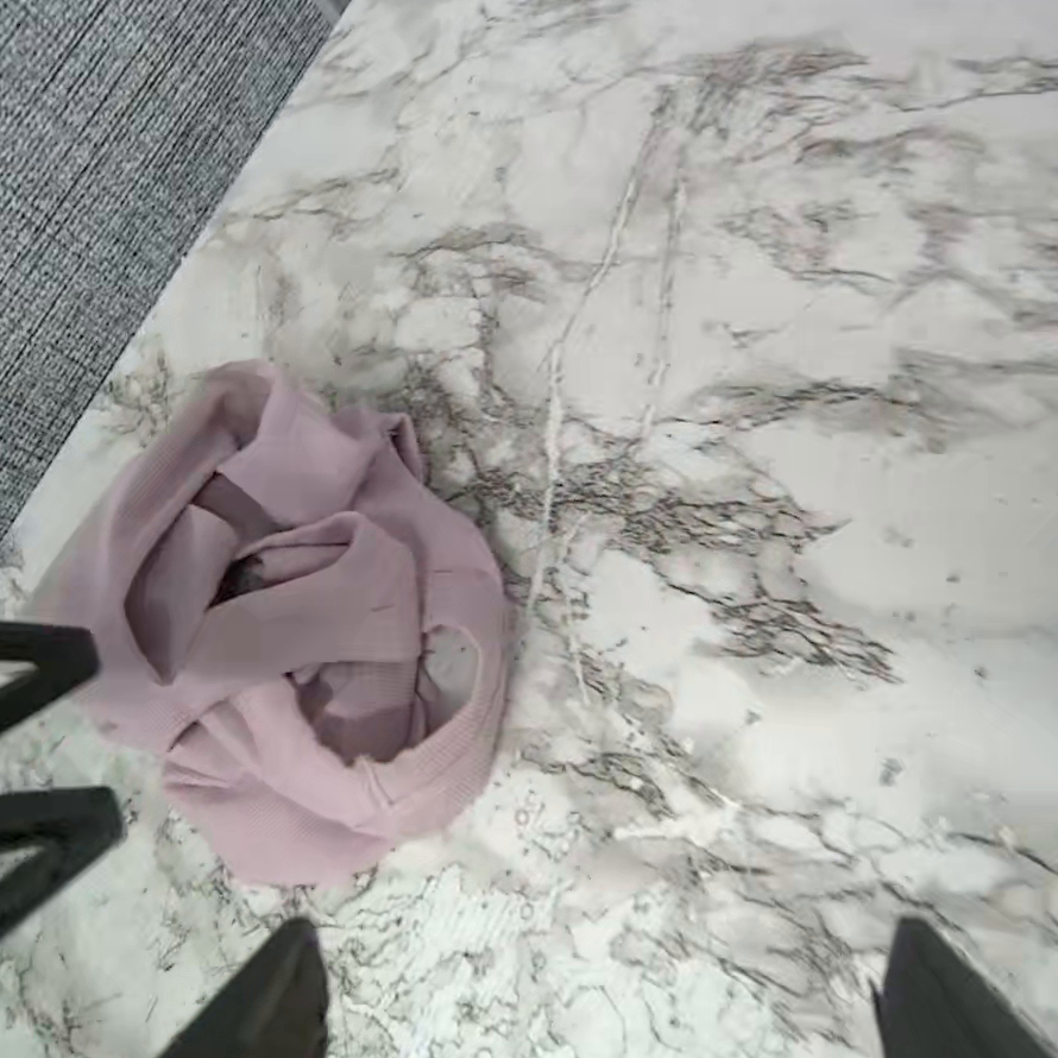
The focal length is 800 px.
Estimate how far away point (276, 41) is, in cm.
65.4
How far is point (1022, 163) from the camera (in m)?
0.32
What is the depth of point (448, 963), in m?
0.30
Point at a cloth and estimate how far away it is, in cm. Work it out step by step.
Pixel: (304, 617)
Edges: (142, 455), (468, 803)
Span in the image = √((468 − 142)² + (803 − 455)²) = 477 px
Actual span ≈ 19.4 cm
Depth = focal length × actual span / span in the image = 800 × 19.4 / 477 = 32.5 cm
